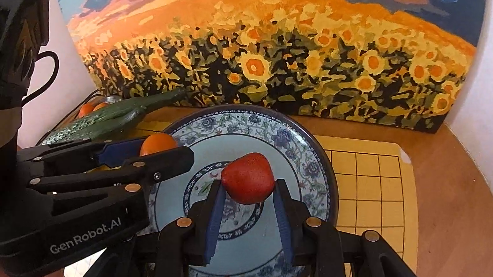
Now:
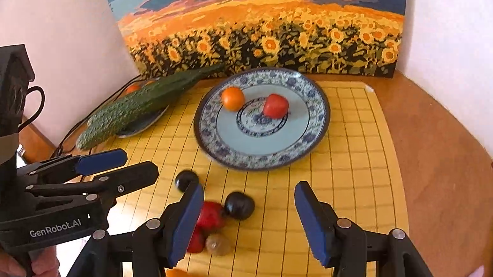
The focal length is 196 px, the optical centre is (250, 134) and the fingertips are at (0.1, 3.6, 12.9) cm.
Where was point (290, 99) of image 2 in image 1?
[275, 169]
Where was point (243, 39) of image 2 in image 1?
[210, 55]
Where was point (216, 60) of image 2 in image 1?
[176, 84]
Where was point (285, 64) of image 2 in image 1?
[279, 100]
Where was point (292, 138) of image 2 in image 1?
[261, 257]
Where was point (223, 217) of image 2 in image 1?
out of view
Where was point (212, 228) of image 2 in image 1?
out of view
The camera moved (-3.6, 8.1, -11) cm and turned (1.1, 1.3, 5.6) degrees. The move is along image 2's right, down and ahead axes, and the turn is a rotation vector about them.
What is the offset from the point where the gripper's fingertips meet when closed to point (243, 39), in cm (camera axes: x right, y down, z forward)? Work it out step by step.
Same point in image 1: (210, 55)
Lens distortion: small
Corrected for the turn = (210, 55) rotated by (-1.1, -1.3, -5.6) degrees = (198, 63)
Shift in x = 198 − 243 = -45 px
Pixels from centre = 198 − 250 = -52 px
Depth = (focal length × move right − pixels from centre × move ahead) / shift = (196 × (-3.6) − (-52) × (-11)) / (-45) = (-705.6 − 572) / (-45) = -1277.6 / (-45) = 28.4 cm
Right of the camera ≈ -1.1 cm
Down from the camera ≈ -15.0 cm
From the fingertips = (right, down, depth) − fingertips = (-1.1, -15.0, 28.4) − (0.1, 3.6, 12.9) = (-1.2, -18.6, 15.5) cm
Is that point where the fingertips would close? no
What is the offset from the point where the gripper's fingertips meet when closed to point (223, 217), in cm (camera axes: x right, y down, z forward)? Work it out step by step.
Same point in image 1: out of view, so can't triangulate
Depth by eye ≈ 17.2 cm
Right of the camera ≈ -2.6 cm
Down from the camera ≈ 7.9 cm
From the fingertips = (right, down, depth) − fingertips = (-2.6, 7.9, 17.2) − (0.1, 3.6, 12.9) = (-2.7, 4.3, 4.3) cm
Is that point where the fingertips would close? no
